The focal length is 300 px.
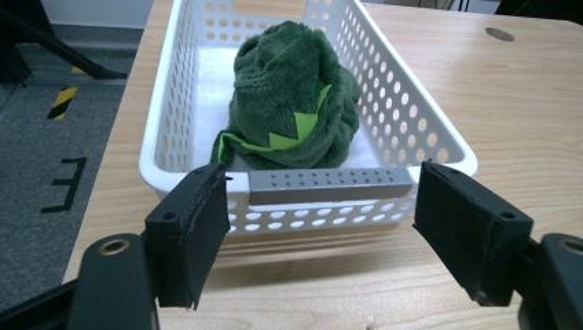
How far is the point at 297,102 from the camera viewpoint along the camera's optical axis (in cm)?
17.1

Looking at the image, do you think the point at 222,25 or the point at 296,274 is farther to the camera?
the point at 222,25

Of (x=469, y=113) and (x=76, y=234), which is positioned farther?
(x=76, y=234)

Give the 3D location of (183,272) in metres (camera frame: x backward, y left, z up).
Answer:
(-0.069, 0.025, -0.025)

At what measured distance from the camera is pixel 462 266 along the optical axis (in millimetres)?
80

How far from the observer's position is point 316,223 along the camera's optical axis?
0.189 m

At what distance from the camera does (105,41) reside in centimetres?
131.6

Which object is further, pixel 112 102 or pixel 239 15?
pixel 112 102

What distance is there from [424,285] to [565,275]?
0.152 metres

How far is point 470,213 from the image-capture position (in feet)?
0.250

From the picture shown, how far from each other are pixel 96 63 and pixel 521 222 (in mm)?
1398

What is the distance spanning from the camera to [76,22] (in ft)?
4.174

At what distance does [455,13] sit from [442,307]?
549 mm

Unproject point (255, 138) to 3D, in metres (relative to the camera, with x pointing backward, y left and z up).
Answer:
(-0.185, 0.023, 0.017)

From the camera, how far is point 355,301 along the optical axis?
0.178 meters

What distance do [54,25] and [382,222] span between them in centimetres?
162.6

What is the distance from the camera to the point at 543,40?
51.1cm

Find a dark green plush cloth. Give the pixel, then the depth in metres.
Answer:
(292, 96), 0.170 metres
